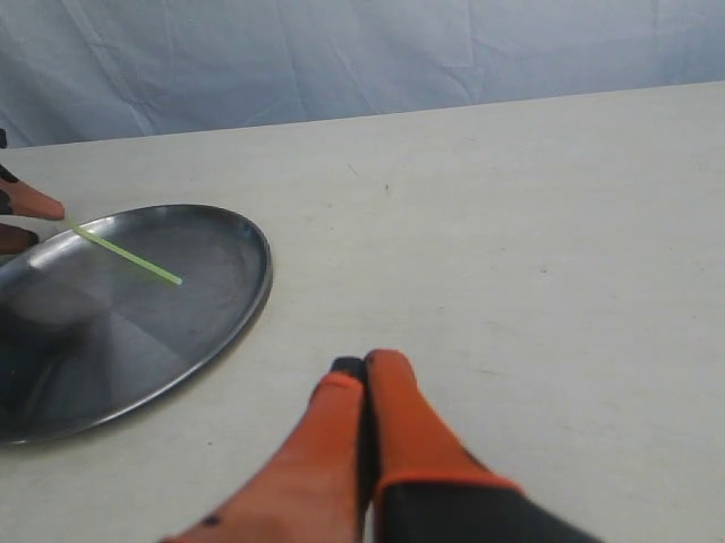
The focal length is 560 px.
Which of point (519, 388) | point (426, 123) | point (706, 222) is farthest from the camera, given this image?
point (426, 123)

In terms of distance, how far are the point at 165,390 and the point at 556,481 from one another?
228 mm

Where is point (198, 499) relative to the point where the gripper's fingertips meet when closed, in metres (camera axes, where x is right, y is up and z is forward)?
(-0.087, -0.099, 0.177)

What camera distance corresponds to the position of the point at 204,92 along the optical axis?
2.781 feet

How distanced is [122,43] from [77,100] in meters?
0.144

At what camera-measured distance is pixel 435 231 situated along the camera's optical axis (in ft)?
1.505

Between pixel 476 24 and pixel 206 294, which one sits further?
pixel 476 24

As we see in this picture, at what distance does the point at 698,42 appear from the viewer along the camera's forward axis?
0.651 meters

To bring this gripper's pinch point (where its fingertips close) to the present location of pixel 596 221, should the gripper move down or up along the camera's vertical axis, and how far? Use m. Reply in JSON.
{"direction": "up", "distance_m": 0.055}

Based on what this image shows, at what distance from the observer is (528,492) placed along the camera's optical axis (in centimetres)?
27.1

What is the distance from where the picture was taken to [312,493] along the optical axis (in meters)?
0.069

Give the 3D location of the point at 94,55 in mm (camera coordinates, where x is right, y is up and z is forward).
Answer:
(-400, 290, 846)

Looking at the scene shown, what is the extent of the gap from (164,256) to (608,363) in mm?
360

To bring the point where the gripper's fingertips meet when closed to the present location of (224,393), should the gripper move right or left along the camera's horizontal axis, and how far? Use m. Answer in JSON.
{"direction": "left", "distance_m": 0.088}

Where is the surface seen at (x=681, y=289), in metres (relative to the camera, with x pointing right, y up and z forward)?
(0.205, -0.026, 0.362)

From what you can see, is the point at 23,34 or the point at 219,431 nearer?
the point at 219,431

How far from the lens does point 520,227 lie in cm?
44.4

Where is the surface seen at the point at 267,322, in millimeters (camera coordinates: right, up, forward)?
(-67, -53, 402)

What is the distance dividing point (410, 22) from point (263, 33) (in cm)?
20.4

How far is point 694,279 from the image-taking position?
0.366 m

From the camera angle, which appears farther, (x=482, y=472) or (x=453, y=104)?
(x=453, y=104)

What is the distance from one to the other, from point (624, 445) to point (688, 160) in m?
0.303

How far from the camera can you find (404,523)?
0.064 metres

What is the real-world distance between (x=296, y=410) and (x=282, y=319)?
8.4 centimetres

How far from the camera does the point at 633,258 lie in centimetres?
39.2

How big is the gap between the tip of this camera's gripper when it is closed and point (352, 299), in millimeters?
287

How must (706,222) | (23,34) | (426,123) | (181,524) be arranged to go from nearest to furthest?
(181,524) < (706,222) < (426,123) < (23,34)
